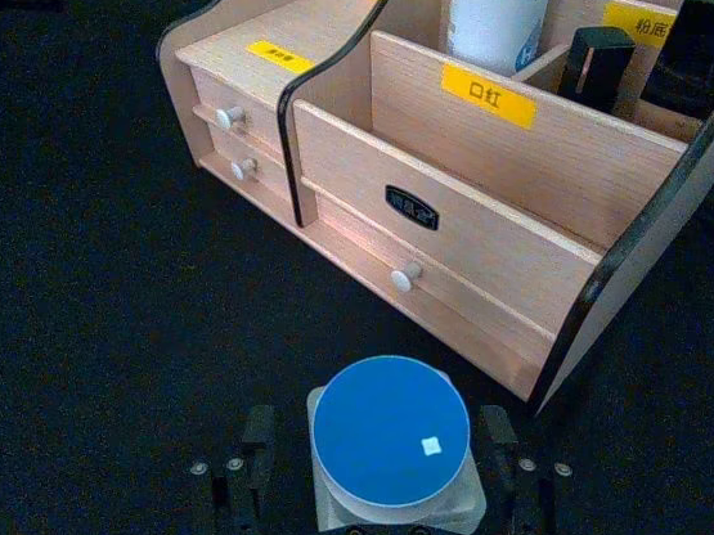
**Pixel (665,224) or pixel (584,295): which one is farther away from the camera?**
pixel (665,224)

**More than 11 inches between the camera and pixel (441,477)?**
nope

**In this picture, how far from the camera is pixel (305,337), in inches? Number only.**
10.3

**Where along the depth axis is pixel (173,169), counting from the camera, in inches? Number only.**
14.2

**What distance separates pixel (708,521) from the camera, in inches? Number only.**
7.8

